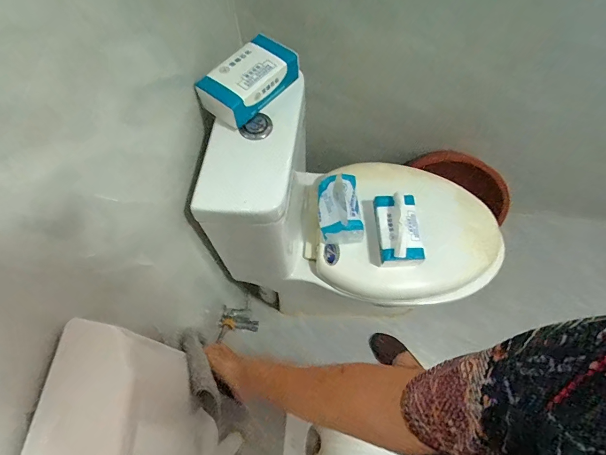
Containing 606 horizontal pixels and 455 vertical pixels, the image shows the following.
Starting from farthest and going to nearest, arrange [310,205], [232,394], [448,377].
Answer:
[310,205] > [232,394] > [448,377]

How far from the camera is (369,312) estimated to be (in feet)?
3.93

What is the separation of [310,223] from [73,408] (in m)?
0.73

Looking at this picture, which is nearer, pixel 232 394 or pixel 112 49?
pixel 232 394

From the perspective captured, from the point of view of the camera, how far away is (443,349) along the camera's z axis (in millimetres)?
1152

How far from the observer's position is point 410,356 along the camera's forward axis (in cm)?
113.3

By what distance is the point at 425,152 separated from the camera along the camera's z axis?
1137 mm

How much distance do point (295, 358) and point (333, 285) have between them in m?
0.48

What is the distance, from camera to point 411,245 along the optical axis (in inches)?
30.80

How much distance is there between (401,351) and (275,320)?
16.15 inches

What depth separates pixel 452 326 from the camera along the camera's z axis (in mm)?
1250

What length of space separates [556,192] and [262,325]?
3.396ft

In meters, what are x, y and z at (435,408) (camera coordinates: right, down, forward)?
(0.099, 0.135, 0.274)

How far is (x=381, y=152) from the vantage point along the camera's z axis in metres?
1.24

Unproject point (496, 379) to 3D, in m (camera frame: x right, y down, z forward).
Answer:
(0.124, 0.097, 0.235)

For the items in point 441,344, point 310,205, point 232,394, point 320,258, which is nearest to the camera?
point 232,394

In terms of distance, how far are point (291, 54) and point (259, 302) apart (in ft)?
2.65

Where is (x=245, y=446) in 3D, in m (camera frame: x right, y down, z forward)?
(-0.163, 0.628, 1.050)

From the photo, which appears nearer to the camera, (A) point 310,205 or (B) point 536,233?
(A) point 310,205

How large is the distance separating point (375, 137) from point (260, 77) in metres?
0.68

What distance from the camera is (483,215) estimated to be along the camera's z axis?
2.975 feet

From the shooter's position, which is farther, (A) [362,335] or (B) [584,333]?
(A) [362,335]

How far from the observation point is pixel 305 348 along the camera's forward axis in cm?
121.5
